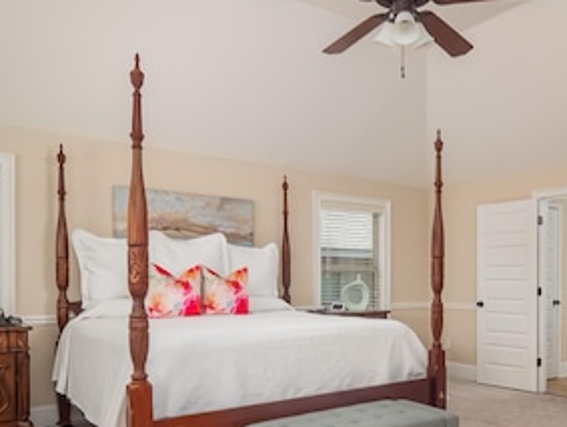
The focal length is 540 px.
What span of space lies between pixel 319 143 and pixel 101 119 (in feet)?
6.53

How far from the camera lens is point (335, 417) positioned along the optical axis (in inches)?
112

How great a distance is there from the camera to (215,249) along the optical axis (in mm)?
4902

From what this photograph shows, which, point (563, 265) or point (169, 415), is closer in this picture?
point (169, 415)

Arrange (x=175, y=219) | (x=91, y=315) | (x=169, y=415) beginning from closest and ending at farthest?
(x=169, y=415) → (x=91, y=315) → (x=175, y=219)

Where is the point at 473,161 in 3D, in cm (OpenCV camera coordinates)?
(216, -57, 591)

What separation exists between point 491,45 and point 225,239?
9.51 ft

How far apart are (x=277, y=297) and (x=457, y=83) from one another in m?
2.71

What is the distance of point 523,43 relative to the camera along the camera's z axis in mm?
4375

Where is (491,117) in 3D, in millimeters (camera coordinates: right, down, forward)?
(2090, -944, 5241)

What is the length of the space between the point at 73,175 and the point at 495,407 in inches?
163

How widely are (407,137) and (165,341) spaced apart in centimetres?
386

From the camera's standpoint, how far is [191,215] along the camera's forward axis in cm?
522

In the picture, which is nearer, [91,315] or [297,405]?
[297,405]

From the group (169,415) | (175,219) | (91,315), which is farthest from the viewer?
(175,219)

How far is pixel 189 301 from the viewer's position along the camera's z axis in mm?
4312

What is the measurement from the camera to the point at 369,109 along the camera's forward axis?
5.48 meters

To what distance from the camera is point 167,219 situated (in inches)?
201

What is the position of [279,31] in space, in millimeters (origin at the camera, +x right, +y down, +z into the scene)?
(20, -1405, 4528)

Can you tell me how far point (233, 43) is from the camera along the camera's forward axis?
4.52 meters

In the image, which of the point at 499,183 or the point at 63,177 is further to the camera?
the point at 499,183

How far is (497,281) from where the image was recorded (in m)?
5.64

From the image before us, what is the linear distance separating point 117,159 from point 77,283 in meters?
1.09
